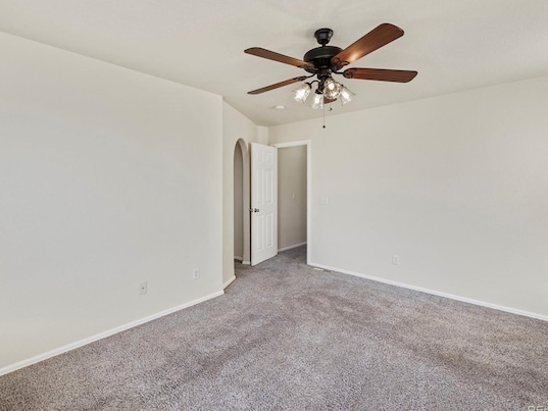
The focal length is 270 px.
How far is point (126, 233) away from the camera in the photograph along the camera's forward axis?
251 cm

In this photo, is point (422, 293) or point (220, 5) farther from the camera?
point (422, 293)

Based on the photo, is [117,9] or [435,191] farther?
[435,191]

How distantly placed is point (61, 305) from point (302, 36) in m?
2.75

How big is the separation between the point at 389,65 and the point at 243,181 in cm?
266

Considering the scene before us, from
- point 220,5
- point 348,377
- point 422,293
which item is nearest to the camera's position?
point 220,5

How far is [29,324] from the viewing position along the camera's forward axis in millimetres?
2014

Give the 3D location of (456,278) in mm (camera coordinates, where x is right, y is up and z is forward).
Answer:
(2128, -857, 3271)

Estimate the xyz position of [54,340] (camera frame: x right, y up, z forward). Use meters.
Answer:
(-1.72, -1.06, 2.13)

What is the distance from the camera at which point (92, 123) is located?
7.41 feet

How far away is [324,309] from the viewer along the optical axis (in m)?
2.98

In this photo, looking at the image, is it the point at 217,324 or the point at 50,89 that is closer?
the point at 50,89

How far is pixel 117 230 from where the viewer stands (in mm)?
2455

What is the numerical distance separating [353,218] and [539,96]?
232 centimetres

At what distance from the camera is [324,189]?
4.32 meters

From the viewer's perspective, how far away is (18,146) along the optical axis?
1921 millimetres

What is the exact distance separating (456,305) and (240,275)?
2.67 metres

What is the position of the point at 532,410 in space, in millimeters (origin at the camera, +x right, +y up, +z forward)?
(1536, -1221, 1691)

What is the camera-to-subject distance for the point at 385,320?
9.03 feet

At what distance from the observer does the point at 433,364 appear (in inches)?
82.2

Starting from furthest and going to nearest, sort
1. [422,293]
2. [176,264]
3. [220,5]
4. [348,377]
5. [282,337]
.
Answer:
[422,293] > [176,264] > [282,337] > [348,377] > [220,5]

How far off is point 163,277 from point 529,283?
147 inches

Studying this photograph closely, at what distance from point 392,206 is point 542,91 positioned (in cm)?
181
